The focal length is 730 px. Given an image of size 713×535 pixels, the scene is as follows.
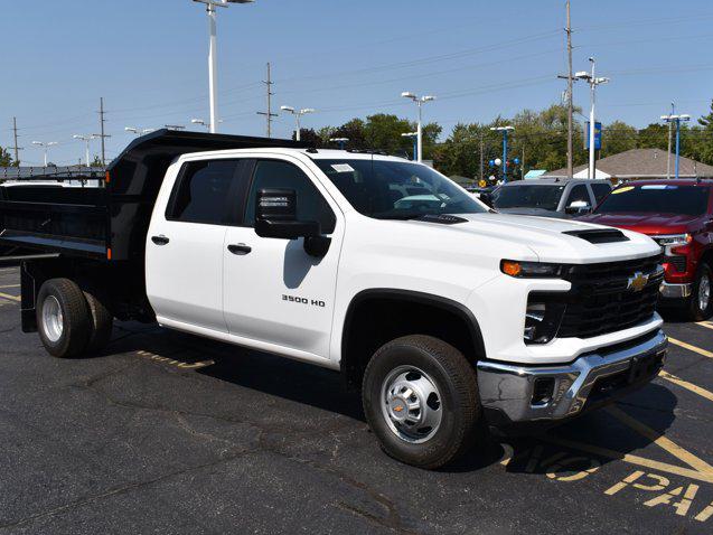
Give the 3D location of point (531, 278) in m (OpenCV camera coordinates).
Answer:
(0.92, 0.06, 3.85)

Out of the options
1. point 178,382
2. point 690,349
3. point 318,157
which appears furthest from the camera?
point 690,349

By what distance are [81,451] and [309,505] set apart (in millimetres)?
1705

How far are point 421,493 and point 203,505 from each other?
1192 millimetres

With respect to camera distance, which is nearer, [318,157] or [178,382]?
[318,157]

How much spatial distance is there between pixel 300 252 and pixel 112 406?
6.83ft

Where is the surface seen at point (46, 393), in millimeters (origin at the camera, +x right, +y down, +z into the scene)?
(-2551, 1036, 5990)

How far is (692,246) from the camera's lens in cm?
875

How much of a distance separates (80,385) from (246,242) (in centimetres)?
223

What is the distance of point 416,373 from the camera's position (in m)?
4.30

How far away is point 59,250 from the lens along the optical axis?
6846 millimetres

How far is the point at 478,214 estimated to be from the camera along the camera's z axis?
515cm

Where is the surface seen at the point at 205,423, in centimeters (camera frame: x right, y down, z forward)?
(-109, 112, 523)

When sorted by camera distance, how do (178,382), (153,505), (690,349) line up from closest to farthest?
(153,505), (178,382), (690,349)

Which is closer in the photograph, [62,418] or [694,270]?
[62,418]

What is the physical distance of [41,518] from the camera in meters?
3.73

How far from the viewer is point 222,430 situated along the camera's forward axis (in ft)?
16.7

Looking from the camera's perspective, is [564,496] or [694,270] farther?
[694,270]

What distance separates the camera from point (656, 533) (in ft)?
11.8

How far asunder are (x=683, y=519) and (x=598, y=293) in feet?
4.06

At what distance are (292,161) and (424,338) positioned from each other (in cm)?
171

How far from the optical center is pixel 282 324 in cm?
497

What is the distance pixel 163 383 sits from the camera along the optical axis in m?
6.31
